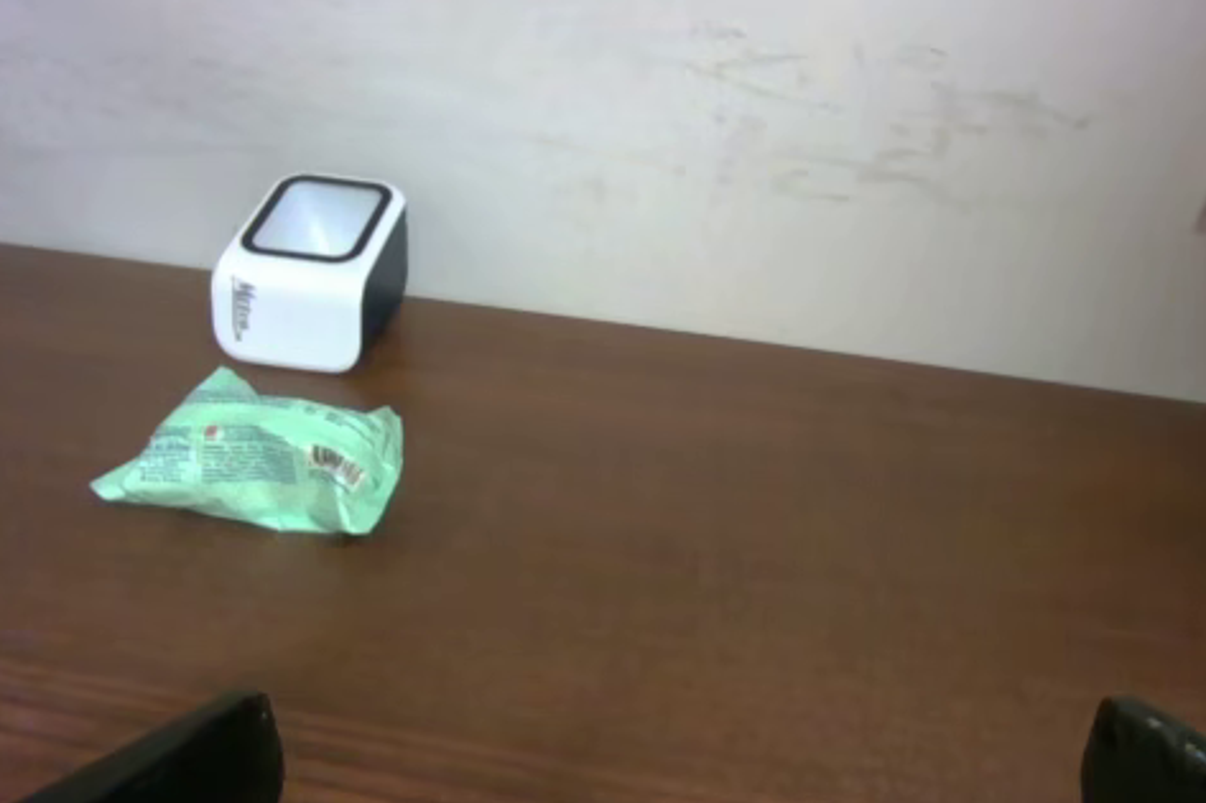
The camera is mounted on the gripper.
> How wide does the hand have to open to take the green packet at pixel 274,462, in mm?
Somewhere near 53 millimeters.
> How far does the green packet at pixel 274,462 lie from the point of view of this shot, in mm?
353 millimeters, roughly.
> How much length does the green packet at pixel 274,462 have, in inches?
It comes to about 4.2 inches.
